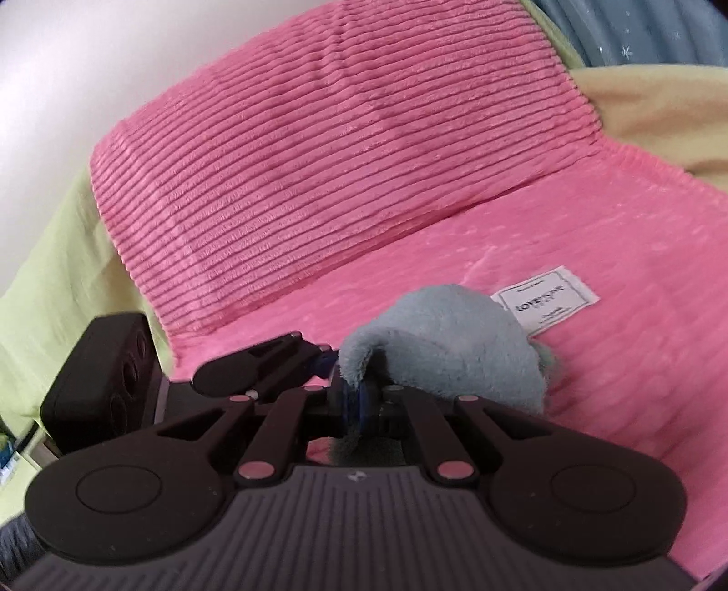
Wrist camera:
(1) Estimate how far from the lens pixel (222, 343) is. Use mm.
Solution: Estimated at 412 mm.
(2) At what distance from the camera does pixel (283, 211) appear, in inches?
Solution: It's 18.0 in away.
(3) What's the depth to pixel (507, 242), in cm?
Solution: The depth is 38.5 cm.
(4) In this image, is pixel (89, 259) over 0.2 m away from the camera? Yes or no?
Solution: yes
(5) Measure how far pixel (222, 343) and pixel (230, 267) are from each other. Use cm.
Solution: I get 11.9 cm.
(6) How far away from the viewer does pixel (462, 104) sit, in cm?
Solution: The depth is 43.6 cm.
